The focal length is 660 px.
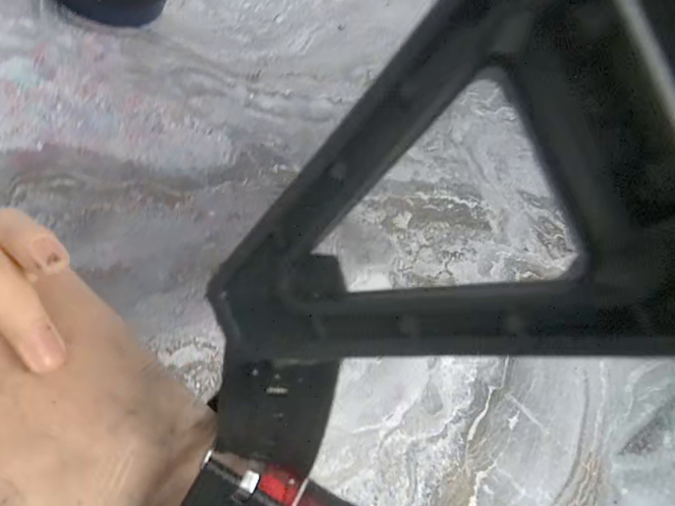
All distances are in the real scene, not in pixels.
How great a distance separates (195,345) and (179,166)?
96mm

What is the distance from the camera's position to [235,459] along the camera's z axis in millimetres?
151

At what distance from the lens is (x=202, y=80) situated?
0.37m

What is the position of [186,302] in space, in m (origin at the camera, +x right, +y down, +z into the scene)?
(-0.065, 0.019, 0.273)

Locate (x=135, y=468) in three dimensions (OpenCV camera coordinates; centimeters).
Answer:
(-5.4, 5.3, 16.3)

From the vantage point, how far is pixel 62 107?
0.995 ft

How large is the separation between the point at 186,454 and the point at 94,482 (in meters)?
0.03

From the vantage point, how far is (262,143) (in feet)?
1.19

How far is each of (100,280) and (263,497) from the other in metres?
0.14

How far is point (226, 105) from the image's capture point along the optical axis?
36.5 cm

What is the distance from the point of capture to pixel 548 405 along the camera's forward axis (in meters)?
0.35

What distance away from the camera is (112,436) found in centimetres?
16.5

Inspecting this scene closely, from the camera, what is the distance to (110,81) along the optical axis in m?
0.33

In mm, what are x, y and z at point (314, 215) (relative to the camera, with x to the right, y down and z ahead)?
(-5, -6, 113)

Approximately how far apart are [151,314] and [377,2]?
13.28 inches

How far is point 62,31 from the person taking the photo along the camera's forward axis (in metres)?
0.34
